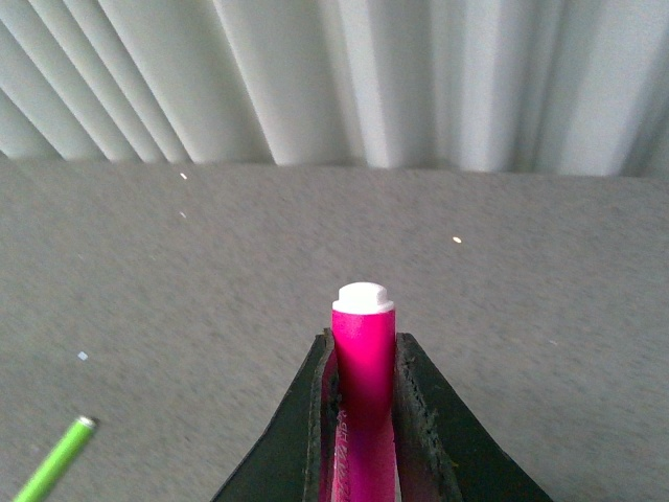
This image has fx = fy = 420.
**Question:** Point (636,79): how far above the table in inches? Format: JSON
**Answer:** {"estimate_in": 4.4}

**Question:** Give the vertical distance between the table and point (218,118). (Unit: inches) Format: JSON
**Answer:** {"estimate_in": 2.7}

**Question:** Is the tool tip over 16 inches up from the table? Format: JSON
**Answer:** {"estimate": false}

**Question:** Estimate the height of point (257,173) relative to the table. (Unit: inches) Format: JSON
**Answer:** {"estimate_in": 0.0}

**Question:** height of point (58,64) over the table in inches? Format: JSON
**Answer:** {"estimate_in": 6.2}

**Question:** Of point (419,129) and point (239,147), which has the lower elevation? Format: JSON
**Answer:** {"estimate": "point (239,147)"}

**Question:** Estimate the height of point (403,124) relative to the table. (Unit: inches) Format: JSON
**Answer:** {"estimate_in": 2.2}

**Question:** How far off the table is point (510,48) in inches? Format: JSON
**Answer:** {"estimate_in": 5.6}

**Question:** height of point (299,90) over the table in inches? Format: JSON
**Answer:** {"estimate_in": 3.9}

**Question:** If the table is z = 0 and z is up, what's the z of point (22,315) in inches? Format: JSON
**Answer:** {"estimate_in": 0.0}

